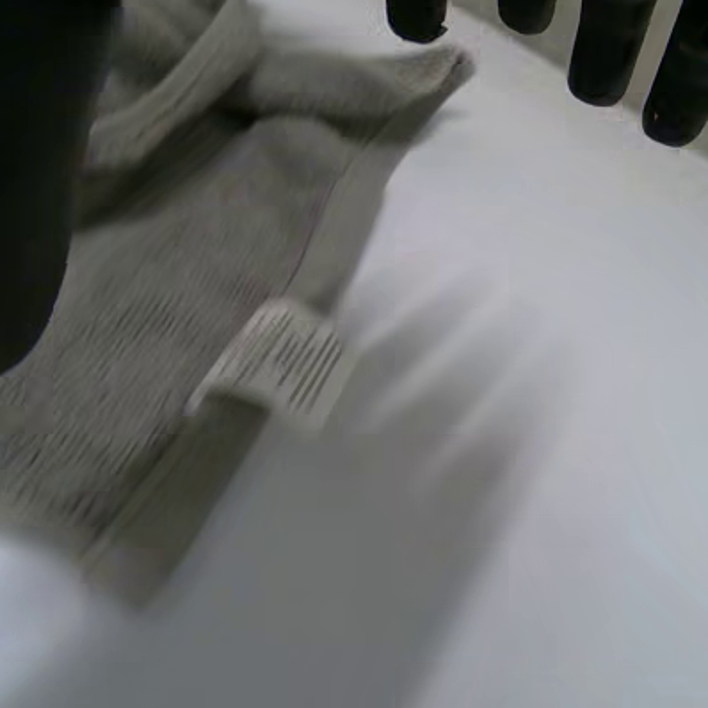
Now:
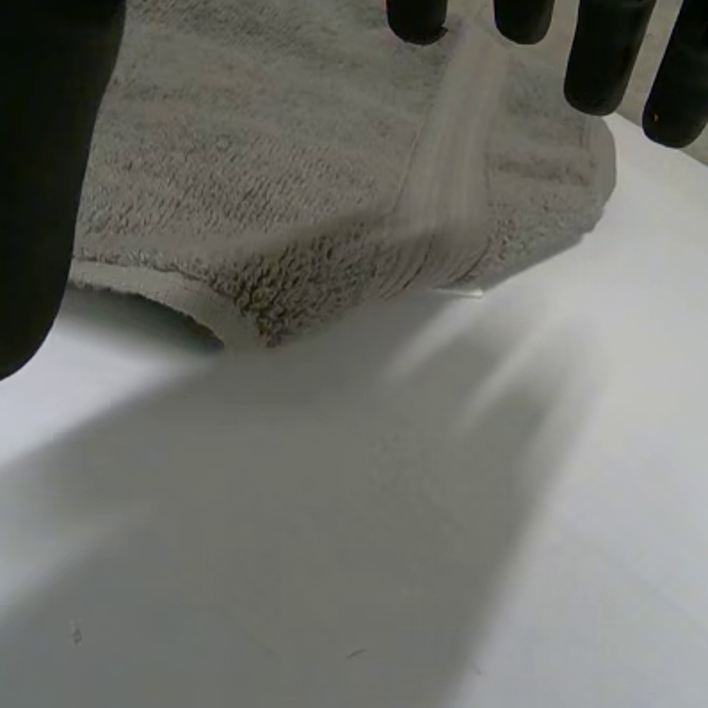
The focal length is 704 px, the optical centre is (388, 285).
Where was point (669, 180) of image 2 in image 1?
[684, 183]
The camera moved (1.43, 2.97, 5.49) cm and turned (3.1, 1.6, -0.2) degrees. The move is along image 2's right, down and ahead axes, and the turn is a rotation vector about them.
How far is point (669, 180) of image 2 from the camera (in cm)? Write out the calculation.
Match in image 1: (684, 183)
Lens distortion: small
Corrected for the turn = (684, 183) rotated by (-3.1, -1.6, 0.2) degrees = (660, 224)
Disparity in y = 224 − 180 = 44 px
Pixels from centre = 224 − 285 = -61 px
Depth = (focal length × move down − pixels from centre × move ahead) ÷ disparity = (704 × 2.97 − (-61) × 5.49) ÷ 44 = (2090.88 − (-334.89)) ÷ 44 = 2425.77 ÷ 44 = 55.1 cm
